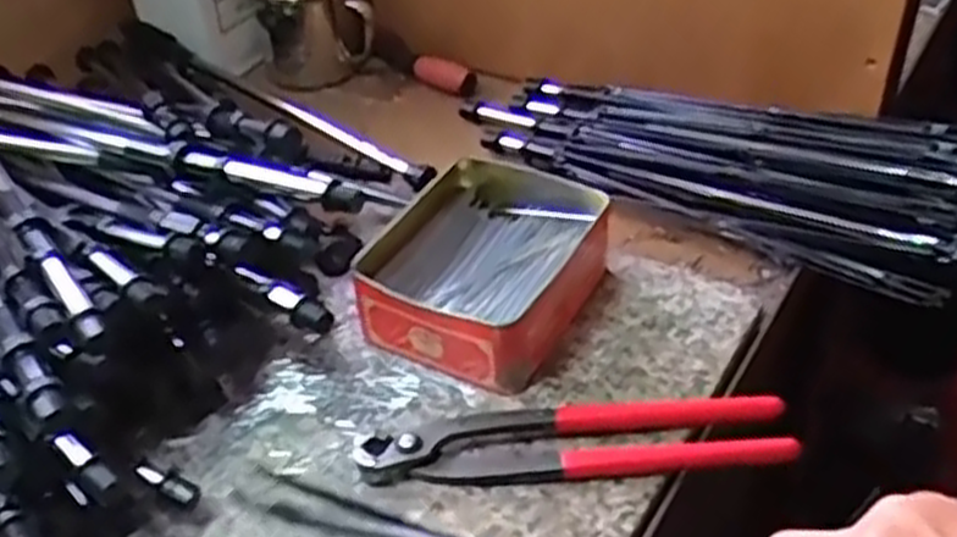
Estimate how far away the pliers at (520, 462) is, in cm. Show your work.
Edge pixels: (355, 465), (789, 436)
True span across the line of sight ≈ 19.8 cm
Span in the image = √((789 - 355)² + (465 - 436)²) = 435 px
Focal length ≈ 970 px
Distance from the camera = focal length · true span / span in the image = 970 · 19.8 / 435 = 44.2 cm
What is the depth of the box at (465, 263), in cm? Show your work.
Edge pixels: (362, 248), (569, 328)
True span across the line of sight ≈ 11.7 cm
Span in the image = √((569 - 362)² + (328 - 248)²) = 222 px
Distance from the camera = focal length · true span / span in the image = 970 · 11.7 / 222 = 51.1 cm
